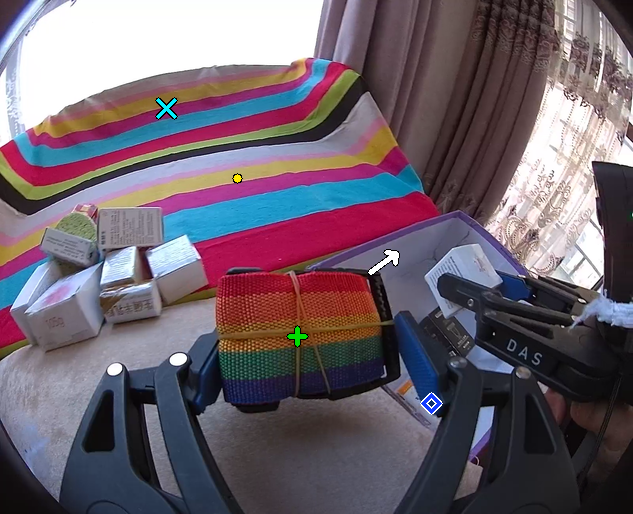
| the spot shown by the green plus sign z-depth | 8 cm |
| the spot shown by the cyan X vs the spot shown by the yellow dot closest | the spot shown by the yellow dot |
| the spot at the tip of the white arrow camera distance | 32 cm |
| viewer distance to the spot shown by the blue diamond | 6 cm |
